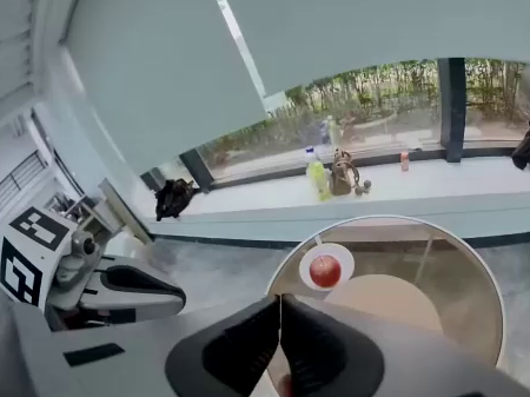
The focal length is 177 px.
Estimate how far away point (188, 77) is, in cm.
78.0
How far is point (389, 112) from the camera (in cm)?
78.7
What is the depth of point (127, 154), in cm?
145.6
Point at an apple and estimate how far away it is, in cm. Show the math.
Position in the image: (325, 270)
Opposite edges: (310, 271), (341, 271)
Apparent span = 341 - 310 = 31 px
Actual span ≈ 7.7 cm
Depth = focal length * actual span / apparent span = 177 * 7.7 / 31 = 44.0 cm
